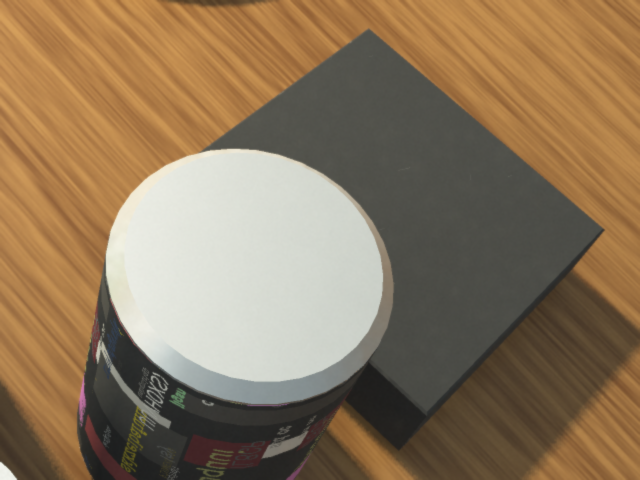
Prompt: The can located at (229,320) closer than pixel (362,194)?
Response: yes

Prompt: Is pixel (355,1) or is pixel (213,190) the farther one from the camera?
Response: pixel (355,1)

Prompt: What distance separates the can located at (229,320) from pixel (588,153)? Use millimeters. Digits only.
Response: 250

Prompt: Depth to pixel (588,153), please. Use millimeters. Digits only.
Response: 498

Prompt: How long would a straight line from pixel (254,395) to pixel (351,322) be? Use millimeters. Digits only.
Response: 32

